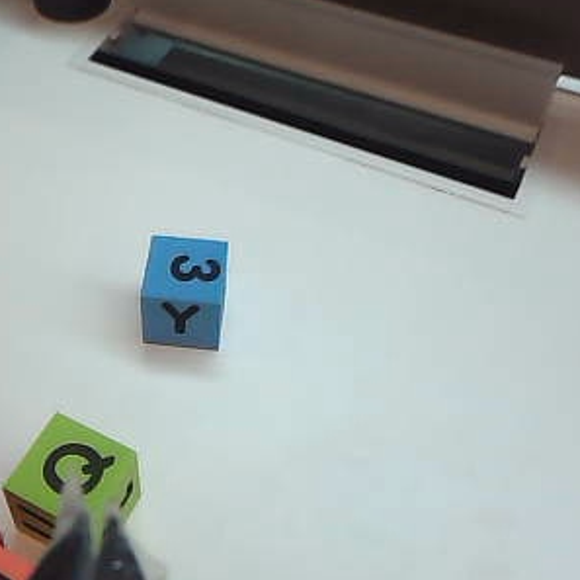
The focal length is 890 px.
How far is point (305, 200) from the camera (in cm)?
66.3
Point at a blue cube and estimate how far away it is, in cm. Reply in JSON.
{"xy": [186, 272], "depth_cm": 55.4}
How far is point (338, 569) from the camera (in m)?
0.477
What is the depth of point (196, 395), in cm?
55.1
